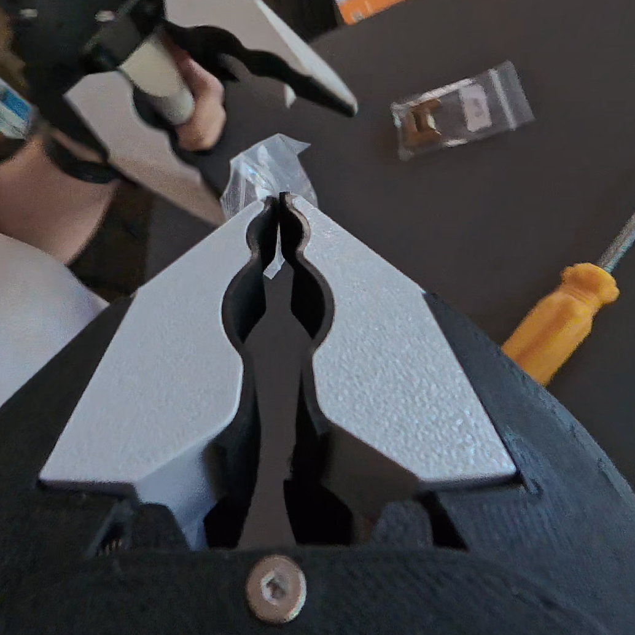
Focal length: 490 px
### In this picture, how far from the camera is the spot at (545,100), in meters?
0.224m

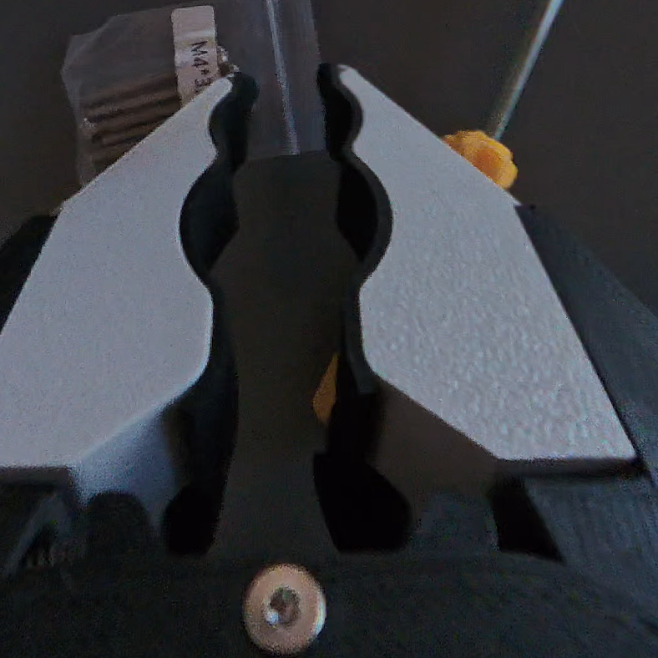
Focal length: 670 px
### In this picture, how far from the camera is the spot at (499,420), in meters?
0.074m

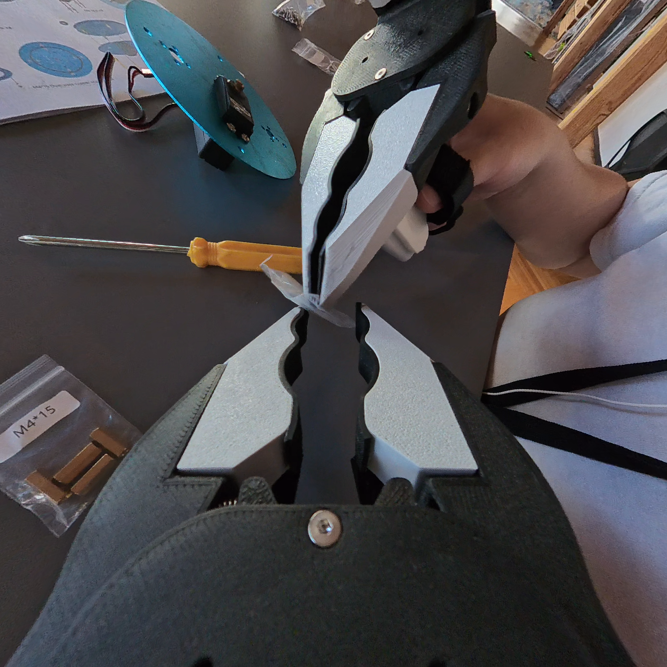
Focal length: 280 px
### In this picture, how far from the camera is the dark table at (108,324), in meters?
0.140m

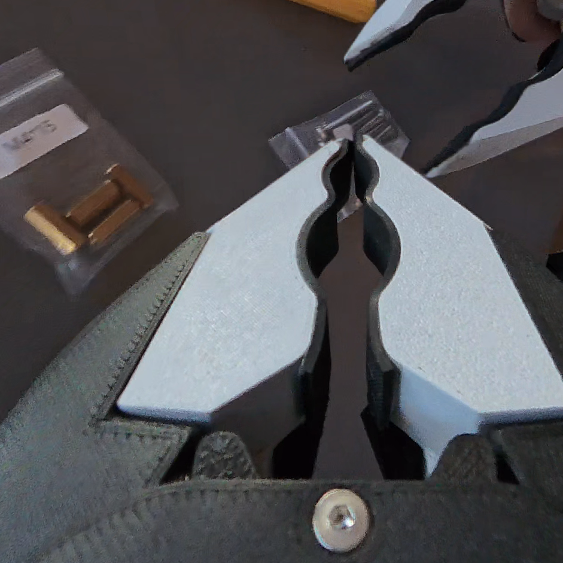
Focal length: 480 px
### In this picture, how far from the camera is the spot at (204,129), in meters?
0.166m

